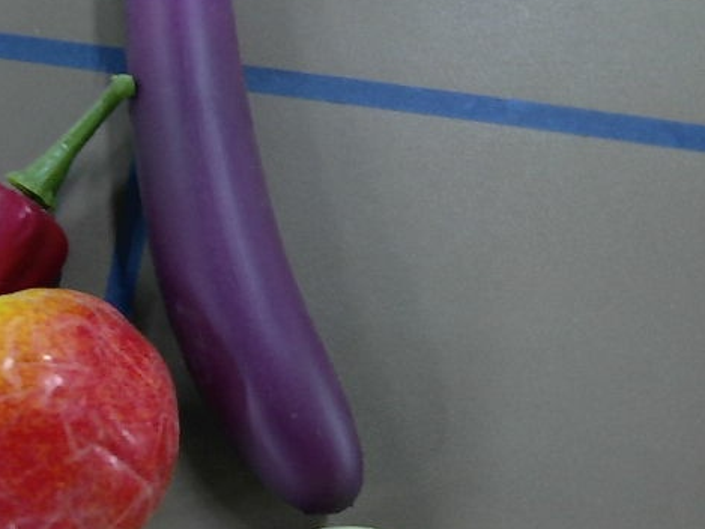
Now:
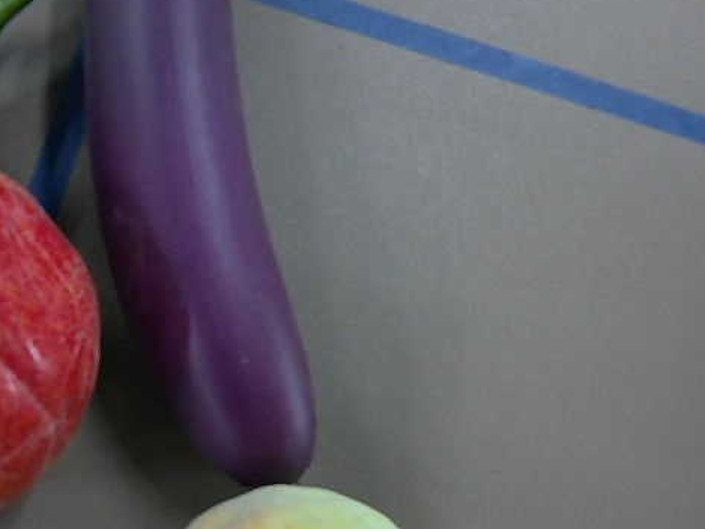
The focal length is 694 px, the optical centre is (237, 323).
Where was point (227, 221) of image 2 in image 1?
[267, 302]
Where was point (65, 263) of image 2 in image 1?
[144, 361]
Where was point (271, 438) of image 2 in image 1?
[325, 473]
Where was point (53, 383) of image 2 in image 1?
[146, 459]
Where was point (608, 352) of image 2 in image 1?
[624, 356]
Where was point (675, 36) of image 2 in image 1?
[661, 55]
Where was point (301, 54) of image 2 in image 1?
[316, 134]
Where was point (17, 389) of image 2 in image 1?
[121, 468]
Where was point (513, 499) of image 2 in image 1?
[549, 497]
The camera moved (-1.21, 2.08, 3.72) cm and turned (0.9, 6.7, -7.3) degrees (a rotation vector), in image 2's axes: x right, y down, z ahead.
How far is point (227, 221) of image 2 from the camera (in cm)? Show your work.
In image 1: (267, 302)
Lens distortion: small
Without the rotation = (267, 302) rotated by (-0.9, -6.7, 7.3) degrees = (188, 312)
Parallax in y = 312 - 221 = 91 px
Pixels from centre = 312 - 323 = -11 px
Depth = (focal length · move down - pixels from centre · move ahead) / parallax = (694 · 2.08 - (-11) · 3.72) / 91 = (1443.52 - (-40.92)) / 91 = 1484.44 / 91 = 16.3 cm
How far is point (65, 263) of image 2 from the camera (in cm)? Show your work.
In image 1: (144, 361)
Lens distortion: small
Without the rotation = (144, 361) rotated by (-0.9, -6.7, 7.3) degrees = (55, 355)
Parallax in y = 355 - 263 = 92 px
Pixels from centre = 355 - 323 = 32 px
Depth = (focal length · move down - pixels from centre · move ahead) / parallax = (694 · 2.08 - 32 · 3.72) / 92 = (1443.52 - 119.04) / 92 = 1324.48 / 92 = 14.4 cm
